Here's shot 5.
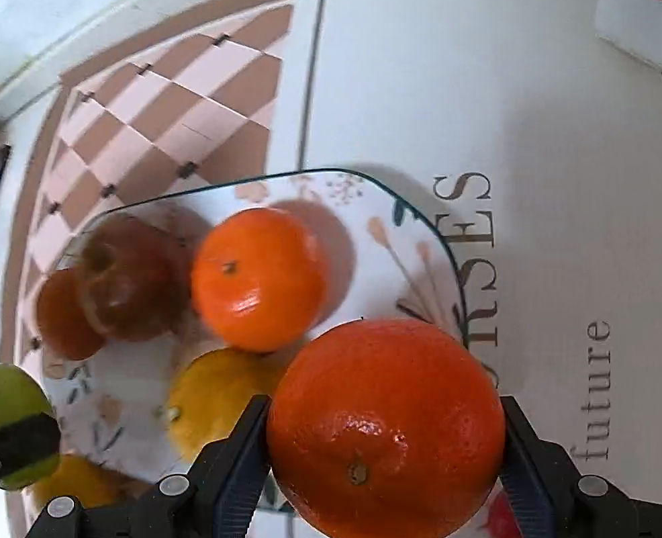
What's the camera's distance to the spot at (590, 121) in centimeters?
The distance between the lens and the spot at (590, 121) is 18.3 centimeters.
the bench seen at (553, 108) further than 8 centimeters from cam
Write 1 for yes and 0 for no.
1
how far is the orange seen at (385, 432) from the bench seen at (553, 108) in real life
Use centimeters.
The real-world distance between the bench seen at (553, 108) and the orange seen at (385, 432) is approximately 19.8 centimeters.
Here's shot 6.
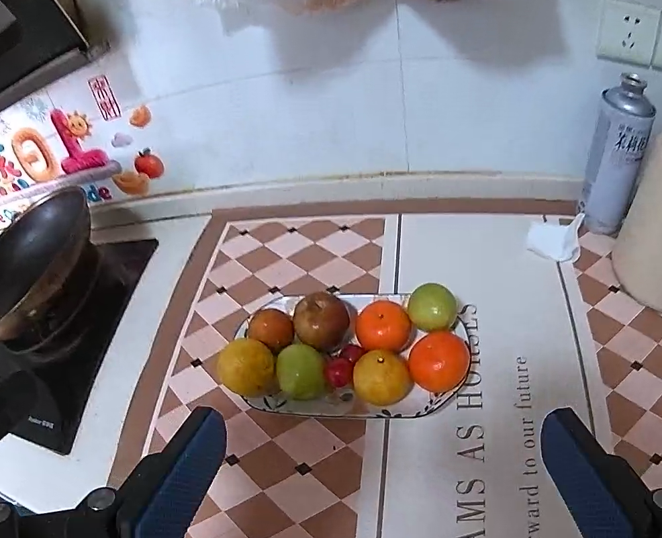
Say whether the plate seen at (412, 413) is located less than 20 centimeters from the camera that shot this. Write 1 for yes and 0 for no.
0
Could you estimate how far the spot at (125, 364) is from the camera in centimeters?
Measured from the camera, the spot at (125, 364) is 53.6 centimeters away.
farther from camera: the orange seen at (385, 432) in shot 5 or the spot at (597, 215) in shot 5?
Given the orange seen at (385, 432) in shot 5 and the spot at (597, 215) in shot 5, the farther one from the lens is the spot at (597, 215) in shot 5.
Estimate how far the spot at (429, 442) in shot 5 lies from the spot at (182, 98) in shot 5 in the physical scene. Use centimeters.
The distance of the spot at (182, 98) in shot 5 from the spot at (429, 442) in shot 5 is about 29.7 centimeters.
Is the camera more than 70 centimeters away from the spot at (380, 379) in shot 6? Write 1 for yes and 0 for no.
0
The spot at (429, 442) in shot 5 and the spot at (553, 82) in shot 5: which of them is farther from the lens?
Between the spot at (429, 442) in shot 5 and the spot at (553, 82) in shot 5, the object deeper in the scene is the spot at (553, 82) in shot 5.
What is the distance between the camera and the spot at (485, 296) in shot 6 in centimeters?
The spot at (485, 296) in shot 6 sits 50.1 centimeters from the camera.
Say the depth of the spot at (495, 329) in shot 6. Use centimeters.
The estimated depth of the spot at (495, 329) in shot 6 from the camera is 46.6 centimeters.
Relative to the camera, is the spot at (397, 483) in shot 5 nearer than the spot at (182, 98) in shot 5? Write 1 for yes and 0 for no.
1
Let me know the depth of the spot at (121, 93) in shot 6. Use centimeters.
Relative to the camera, the spot at (121, 93) in shot 6 sits at a depth of 56.9 centimeters.
